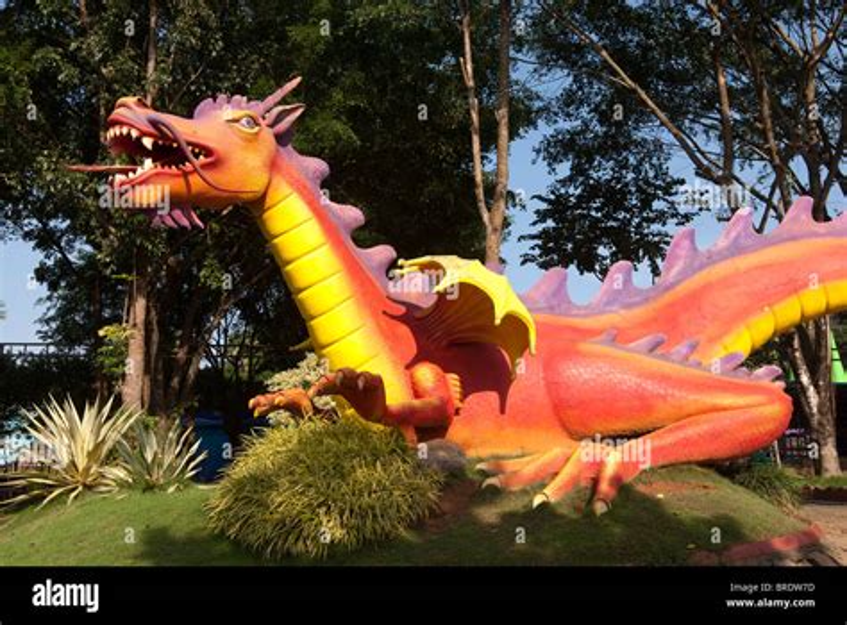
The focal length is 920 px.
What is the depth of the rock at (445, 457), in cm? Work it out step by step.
Endpoints: (418, 446), (466, 464)
Actual span ≈ 41.6 cm
Apparent span = sqrt((466 - 418)^2 + (464 - 446)^2) = 51 px
Depth = focal length * actual span / apparent span = 920 * 41.6 / 51 = 750.4 cm
